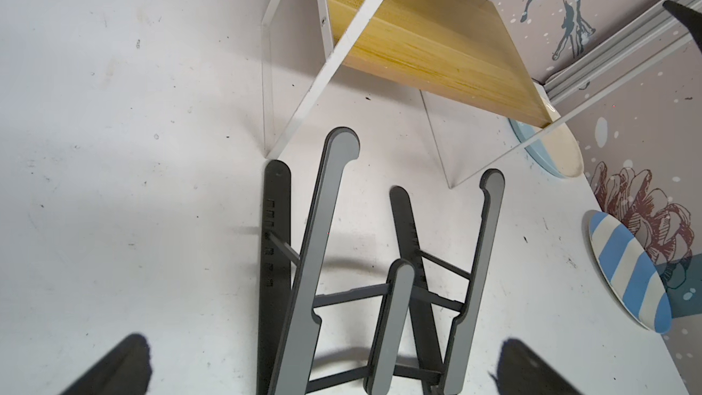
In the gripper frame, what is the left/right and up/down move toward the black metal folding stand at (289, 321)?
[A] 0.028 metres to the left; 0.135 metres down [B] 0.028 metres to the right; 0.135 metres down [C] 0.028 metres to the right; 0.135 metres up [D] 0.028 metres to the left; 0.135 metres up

A

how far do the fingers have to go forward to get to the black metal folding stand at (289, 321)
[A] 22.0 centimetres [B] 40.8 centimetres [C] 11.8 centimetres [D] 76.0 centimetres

C

